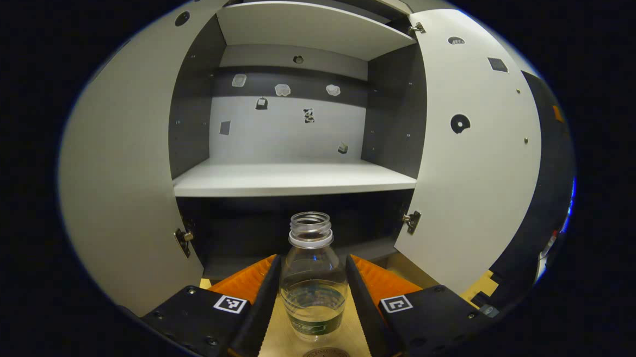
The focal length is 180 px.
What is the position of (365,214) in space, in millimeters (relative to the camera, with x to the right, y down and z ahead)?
(144, 121, 496)

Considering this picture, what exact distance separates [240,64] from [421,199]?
60.1cm

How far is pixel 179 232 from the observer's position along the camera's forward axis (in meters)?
0.177

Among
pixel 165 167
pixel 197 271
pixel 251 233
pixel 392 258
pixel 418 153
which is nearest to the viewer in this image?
pixel 165 167

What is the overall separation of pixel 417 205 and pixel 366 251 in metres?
0.155

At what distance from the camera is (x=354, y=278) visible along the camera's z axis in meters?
0.105

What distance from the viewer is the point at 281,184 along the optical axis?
234 mm

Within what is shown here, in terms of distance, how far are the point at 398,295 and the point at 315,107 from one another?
1.673 ft

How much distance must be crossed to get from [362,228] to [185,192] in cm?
40.0

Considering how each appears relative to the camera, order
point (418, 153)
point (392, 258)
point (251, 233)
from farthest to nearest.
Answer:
1. point (392, 258)
2. point (251, 233)
3. point (418, 153)

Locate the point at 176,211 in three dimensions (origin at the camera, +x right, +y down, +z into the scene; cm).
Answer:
(-20.1, 5.1, 18.2)

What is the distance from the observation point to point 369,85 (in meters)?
0.481

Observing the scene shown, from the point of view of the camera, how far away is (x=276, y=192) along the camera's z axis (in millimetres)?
226

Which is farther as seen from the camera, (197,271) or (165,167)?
(197,271)

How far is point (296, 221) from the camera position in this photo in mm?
125

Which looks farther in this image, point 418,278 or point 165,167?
point 418,278

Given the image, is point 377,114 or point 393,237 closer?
point 393,237

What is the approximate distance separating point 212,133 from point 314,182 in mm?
359

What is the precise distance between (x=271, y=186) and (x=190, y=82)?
281 mm

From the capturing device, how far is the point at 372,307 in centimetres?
6.5

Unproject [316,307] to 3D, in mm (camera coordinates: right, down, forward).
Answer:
(0, 122, 107)

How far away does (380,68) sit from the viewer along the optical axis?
42.1cm

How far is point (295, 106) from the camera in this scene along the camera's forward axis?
45.3 cm
